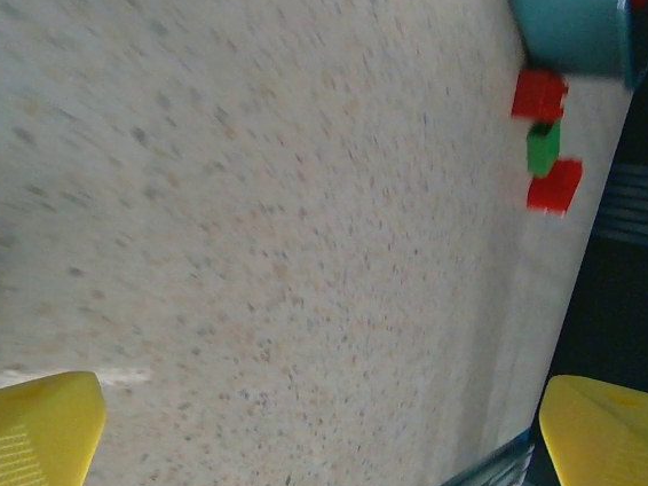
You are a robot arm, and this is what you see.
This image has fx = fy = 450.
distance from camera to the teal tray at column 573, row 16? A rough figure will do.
approx. 25 centimeters
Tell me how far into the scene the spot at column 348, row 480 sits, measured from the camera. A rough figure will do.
approx. 26 centimeters
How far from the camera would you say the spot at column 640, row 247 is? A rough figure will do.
approx. 69 centimeters
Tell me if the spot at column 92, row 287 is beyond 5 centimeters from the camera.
yes
